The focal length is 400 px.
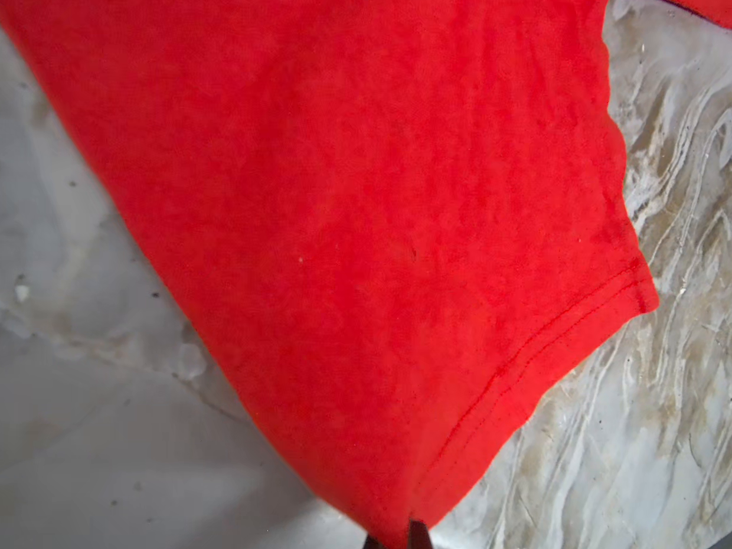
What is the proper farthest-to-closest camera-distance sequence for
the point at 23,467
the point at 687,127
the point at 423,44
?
the point at 687,127
the point at 423,44
the point at 23,467

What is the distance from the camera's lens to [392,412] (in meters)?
0.115

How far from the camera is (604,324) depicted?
0.500ft

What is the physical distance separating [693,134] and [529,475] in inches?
6.70

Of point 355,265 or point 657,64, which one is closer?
point 355,265

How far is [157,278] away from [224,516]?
0.059 meters

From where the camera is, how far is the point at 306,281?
4.32 inches

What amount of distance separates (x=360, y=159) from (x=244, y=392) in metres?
0.067

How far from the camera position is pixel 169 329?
0.101 metres

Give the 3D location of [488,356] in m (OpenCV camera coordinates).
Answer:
(0.043, 0.027, 0.132)

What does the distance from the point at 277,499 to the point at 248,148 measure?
0.087 metres

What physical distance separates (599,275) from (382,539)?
0.419 feet

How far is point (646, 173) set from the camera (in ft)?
0.556

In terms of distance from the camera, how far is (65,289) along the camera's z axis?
0.094 metres

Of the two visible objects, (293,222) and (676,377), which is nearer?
(293,222)

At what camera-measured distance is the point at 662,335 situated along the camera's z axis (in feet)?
0.559

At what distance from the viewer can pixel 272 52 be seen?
4.34 inches

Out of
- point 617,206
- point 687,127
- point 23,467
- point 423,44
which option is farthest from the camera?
point 687,127

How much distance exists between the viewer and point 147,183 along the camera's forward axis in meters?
0.101

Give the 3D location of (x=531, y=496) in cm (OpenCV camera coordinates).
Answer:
(6.3, 7.9, 13.8)

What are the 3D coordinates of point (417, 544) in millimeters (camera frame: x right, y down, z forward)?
(11, 52, 77)

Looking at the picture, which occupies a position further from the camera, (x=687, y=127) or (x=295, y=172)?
(x=687, y=127)

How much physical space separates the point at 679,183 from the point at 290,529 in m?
0.212
